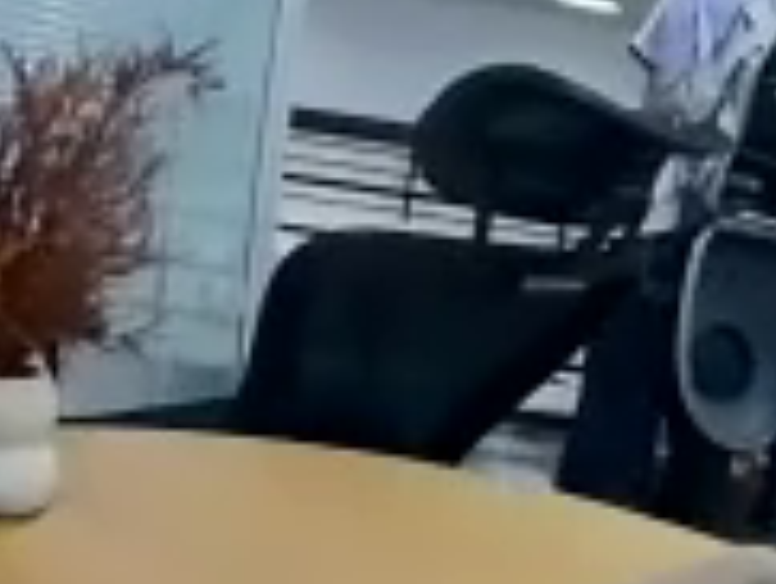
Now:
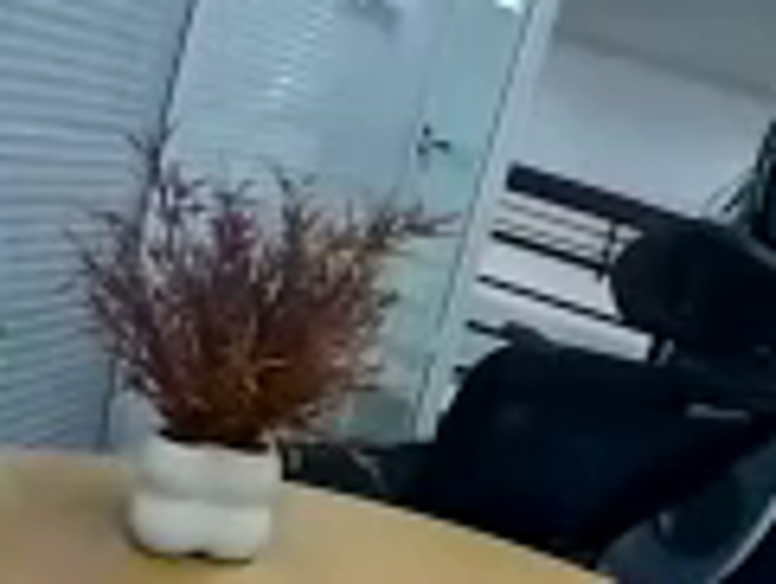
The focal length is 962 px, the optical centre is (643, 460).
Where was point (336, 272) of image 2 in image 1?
[82, 131]
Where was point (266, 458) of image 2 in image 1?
[38, 384]
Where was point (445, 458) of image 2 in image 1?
[262, 383]
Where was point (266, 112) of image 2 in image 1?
[11, 60]
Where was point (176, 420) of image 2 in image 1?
out of view
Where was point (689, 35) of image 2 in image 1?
out of view
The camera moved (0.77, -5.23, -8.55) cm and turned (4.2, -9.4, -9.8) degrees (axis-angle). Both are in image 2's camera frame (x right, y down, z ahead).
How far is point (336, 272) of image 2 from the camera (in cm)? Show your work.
Same point in image 1: (82, 131)
Lens distortion: too large to triangulate
Depth by eye ~ 55.4 cm
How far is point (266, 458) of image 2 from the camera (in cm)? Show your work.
Same point in image 1: (38, 384)
Lens distortion: too large to triangulate
Depth by eye ~ 60.8 cm
